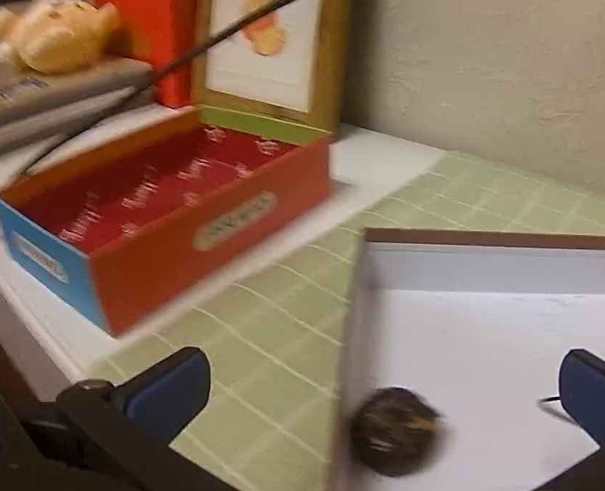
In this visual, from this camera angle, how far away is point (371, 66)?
24.11 inches

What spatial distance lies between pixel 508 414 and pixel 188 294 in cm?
21.8

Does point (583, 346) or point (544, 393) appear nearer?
point (544, 393)

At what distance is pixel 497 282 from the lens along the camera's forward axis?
334 millimetres

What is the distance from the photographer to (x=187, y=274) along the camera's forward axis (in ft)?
1.181

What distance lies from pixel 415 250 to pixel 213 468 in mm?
182

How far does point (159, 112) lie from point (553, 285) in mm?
593

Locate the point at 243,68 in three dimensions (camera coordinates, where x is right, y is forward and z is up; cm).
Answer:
(-7.9, 65.4, 22.0)

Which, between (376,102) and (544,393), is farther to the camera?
(376,102)

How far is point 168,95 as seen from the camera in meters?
0.746

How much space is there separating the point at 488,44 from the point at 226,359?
1.338 feet

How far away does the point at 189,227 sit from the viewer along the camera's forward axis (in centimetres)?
34.7

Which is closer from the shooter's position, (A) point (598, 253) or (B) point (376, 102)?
(A) point (598, 253)

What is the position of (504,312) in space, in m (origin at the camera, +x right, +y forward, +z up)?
(0.125, 0.321, -0.043)

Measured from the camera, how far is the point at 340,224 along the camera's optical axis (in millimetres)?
438

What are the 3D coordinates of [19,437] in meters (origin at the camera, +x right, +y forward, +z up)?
(-0.047, 0.075, -0.031)

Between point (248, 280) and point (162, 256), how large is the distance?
0.064 meters

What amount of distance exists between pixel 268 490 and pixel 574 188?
1.291 feet

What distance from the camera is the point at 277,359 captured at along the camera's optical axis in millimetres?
300

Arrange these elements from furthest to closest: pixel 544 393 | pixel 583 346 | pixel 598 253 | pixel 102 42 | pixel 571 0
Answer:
1. pixel 102 42
2. pixel 571 0
3. pixel 598 253
4. pixel 583 346
5. pixel 544 393

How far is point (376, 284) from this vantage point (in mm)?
351

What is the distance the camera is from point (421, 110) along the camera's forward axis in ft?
1.937

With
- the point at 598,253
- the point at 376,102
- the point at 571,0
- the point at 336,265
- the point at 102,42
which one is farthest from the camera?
the point at 102,42
